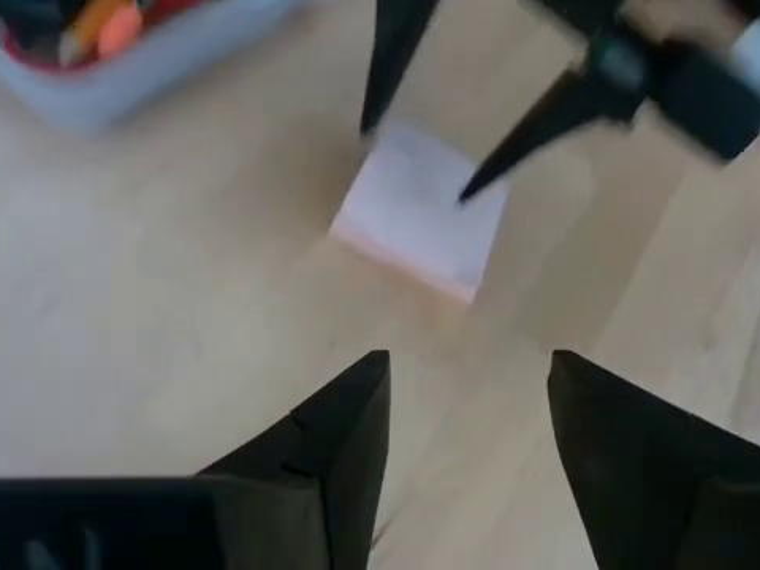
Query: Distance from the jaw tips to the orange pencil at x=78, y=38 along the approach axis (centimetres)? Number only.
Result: 12.7
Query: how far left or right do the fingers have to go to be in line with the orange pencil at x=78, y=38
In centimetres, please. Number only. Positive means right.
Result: -14.7
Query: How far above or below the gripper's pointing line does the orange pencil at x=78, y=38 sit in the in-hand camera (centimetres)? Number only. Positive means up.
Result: 8.0
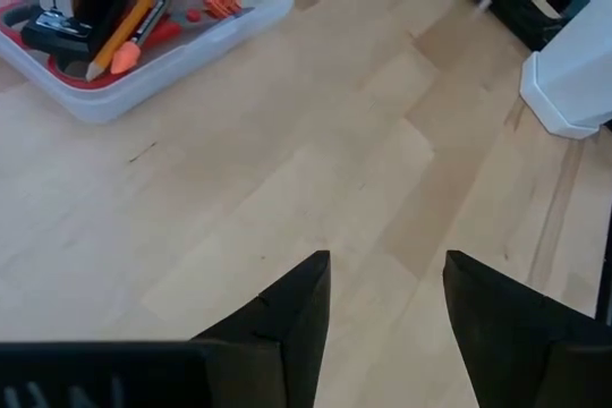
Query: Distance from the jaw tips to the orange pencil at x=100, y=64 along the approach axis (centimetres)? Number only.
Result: 14.6
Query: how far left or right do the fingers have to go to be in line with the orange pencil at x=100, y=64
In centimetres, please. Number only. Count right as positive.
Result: -16.7
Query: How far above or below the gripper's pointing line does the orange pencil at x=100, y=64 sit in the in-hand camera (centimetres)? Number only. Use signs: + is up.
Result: 6.2
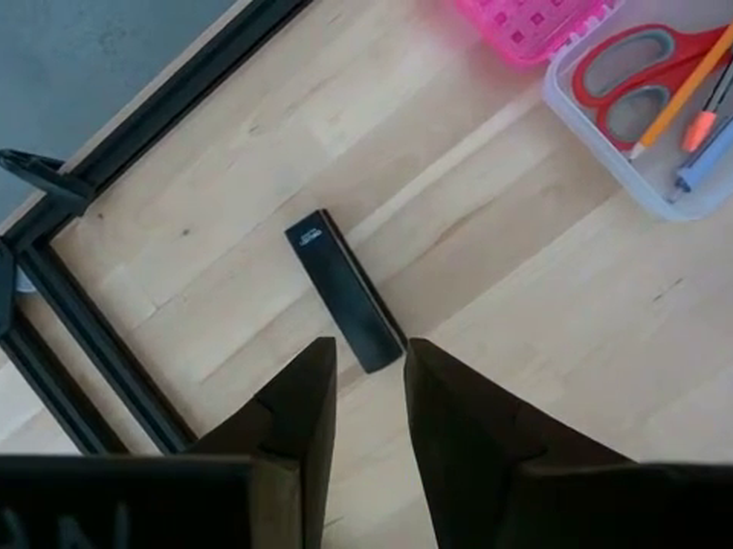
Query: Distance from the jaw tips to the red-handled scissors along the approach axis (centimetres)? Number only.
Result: 25.8
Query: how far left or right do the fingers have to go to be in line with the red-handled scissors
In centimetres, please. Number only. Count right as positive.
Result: 21.0
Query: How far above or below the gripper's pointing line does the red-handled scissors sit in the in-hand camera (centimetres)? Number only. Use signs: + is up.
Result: 6.8
